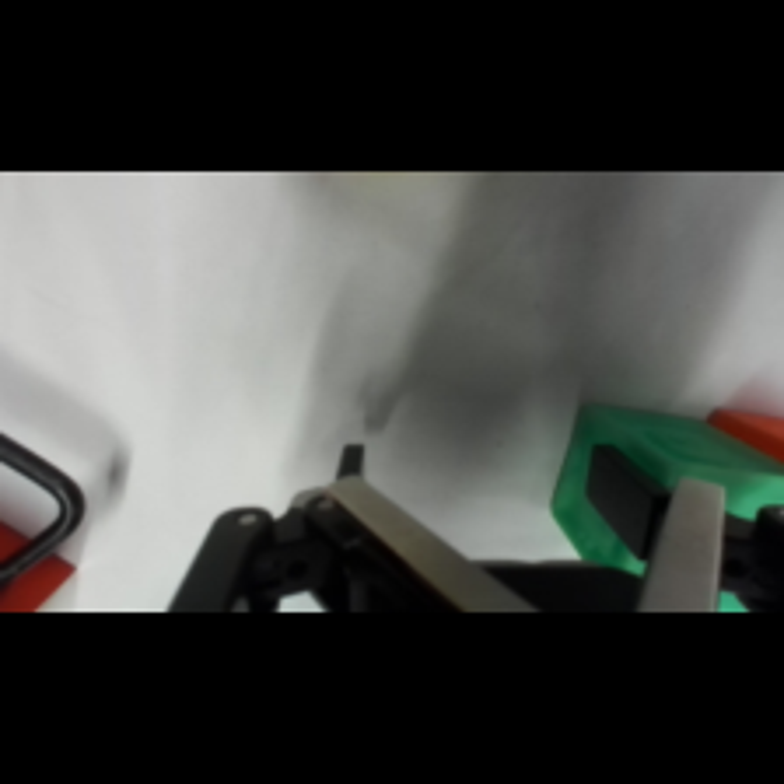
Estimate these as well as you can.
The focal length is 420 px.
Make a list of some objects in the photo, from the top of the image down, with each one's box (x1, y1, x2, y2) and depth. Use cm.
green block: [553, 406, 784, 574]; 13.2 cm
red block: [710, 410, 784, 462]; 15.3 cm
black wire handle: [0, 434, 84, 584]; 15.4 cm

